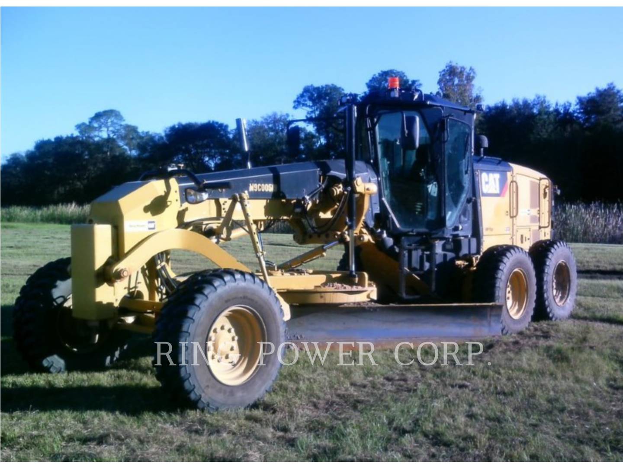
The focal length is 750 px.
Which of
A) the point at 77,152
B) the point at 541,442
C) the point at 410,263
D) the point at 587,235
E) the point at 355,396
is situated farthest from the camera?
the point at 77,152

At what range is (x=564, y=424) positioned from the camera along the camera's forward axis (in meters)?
5.13

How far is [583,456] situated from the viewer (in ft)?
14.9

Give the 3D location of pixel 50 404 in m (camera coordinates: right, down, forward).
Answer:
(-1.97, 1.29, 5.67)

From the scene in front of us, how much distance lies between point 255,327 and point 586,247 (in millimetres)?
17715

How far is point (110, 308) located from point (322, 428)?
77.9 inches

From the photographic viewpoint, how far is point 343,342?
6969 mm

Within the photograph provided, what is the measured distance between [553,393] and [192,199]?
3308mm

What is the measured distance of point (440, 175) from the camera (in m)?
8.19

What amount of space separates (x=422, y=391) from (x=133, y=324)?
2426mm

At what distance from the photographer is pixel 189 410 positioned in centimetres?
537

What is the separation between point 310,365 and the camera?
6797 millimetres

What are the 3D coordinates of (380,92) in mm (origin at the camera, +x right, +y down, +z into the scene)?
(724, -1487, 7914)

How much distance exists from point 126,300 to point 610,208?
88.2 feet

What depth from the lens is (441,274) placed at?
28.1ft

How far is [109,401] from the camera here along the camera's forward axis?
18.9ft

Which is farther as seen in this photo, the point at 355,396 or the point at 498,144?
the point at 498,144

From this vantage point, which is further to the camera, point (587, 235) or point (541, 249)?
point (587, 235)

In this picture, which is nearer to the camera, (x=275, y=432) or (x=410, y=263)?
(x=275, y=432)

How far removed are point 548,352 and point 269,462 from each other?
3.81 meters

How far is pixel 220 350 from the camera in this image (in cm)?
570

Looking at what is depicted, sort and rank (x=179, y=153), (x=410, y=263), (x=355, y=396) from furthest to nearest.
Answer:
(x=179, y=153) > (x=410, y=263) > (x=355, y=396)

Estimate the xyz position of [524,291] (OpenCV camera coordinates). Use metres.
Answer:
(2.47, 0.67, 8.72)
